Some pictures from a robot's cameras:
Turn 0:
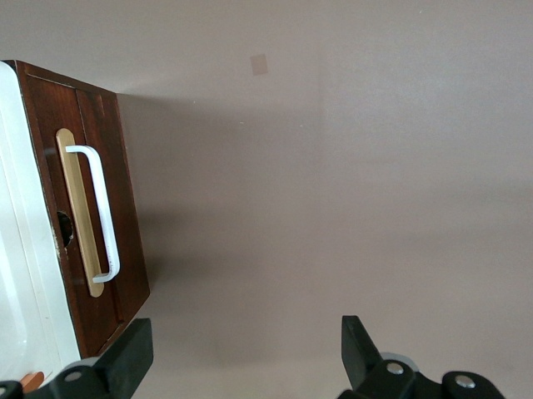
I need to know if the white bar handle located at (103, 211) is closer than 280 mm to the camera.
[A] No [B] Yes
A
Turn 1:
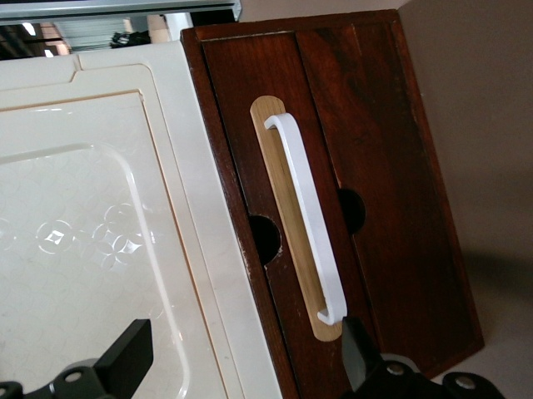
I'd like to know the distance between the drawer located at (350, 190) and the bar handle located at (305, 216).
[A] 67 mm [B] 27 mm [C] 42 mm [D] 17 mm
A
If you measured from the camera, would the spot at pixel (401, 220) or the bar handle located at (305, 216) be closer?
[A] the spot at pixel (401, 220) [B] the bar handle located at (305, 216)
B
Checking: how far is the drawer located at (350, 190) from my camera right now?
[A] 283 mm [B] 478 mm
A
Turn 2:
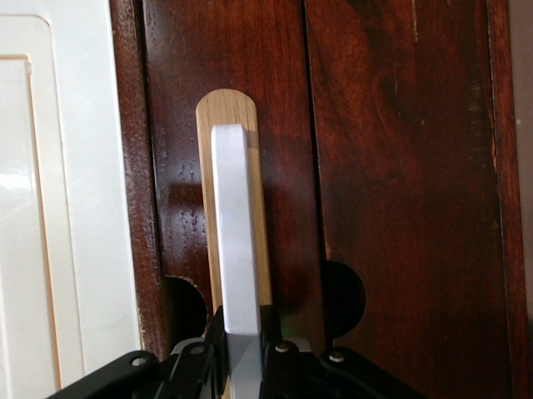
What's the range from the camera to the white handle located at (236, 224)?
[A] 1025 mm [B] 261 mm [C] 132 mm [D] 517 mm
C
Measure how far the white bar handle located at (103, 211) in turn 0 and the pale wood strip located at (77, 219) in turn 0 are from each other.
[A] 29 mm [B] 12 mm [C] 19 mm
A
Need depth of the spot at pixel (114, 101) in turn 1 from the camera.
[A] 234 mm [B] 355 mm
A
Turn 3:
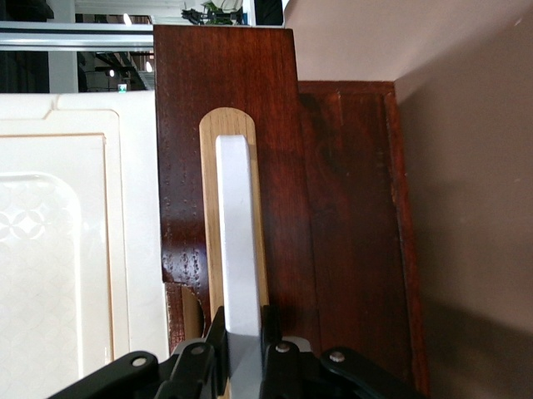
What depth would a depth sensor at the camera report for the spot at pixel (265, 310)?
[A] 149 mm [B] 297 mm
A
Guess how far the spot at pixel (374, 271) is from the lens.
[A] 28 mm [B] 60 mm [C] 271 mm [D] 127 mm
C
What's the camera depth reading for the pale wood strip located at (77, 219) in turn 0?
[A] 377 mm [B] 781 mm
A
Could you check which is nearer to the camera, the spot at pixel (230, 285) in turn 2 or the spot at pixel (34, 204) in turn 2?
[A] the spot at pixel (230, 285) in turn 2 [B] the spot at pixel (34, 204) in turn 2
A
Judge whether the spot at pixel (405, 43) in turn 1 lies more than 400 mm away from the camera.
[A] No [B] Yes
A
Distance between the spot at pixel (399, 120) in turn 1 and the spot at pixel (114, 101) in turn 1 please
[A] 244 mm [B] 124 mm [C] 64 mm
A
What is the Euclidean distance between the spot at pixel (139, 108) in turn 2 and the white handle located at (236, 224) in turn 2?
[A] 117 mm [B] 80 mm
B
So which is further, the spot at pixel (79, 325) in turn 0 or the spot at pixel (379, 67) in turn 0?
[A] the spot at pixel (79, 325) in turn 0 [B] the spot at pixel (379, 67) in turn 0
B
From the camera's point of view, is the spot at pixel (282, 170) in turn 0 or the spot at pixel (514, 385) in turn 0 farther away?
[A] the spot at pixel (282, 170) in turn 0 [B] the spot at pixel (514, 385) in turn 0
B
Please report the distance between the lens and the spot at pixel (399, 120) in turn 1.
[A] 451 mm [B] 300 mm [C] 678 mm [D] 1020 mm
B
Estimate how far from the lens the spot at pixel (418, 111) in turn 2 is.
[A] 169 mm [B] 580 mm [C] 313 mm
A
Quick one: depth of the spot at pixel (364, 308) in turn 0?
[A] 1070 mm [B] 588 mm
B
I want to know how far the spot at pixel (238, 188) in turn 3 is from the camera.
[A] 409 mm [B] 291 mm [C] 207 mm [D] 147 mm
D
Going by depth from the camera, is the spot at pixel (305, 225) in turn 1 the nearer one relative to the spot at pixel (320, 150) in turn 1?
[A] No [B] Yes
B
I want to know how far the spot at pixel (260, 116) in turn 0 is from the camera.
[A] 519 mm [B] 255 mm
A
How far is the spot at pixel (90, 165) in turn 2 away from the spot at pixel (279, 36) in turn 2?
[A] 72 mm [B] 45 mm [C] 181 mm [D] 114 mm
D
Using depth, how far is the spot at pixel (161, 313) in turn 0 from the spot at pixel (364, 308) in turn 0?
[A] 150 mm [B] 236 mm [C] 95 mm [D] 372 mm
D
